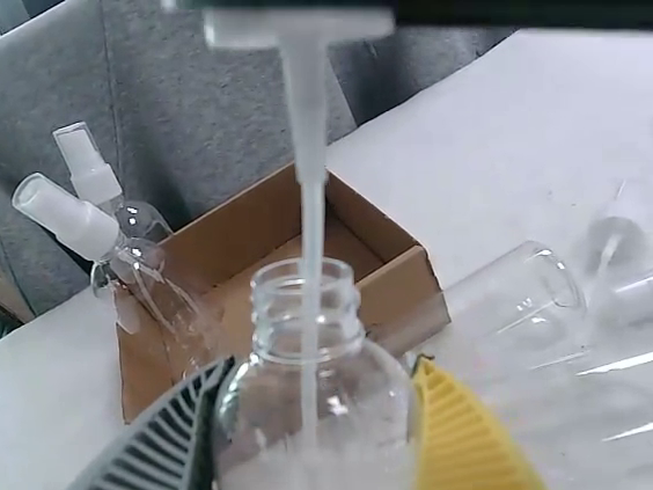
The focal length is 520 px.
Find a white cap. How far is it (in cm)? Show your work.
Position in the image: (87, 231)
Opposite edges: (55, 234), (77, 199)
Span in pixels = √((77 − 55)² + (234 − 199)²) = 41 px
Real span ≈ 1.8 cm
Depth = focal length × real span / span in pixels = 520 × 1.8 / 41 = 22.8 cm
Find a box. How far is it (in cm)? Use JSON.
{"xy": [252, 232], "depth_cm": 36.5}
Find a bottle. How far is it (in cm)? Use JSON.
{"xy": [95, 182], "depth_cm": 28.0}
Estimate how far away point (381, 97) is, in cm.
50.3
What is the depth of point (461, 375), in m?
0.234
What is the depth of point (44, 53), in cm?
40.4
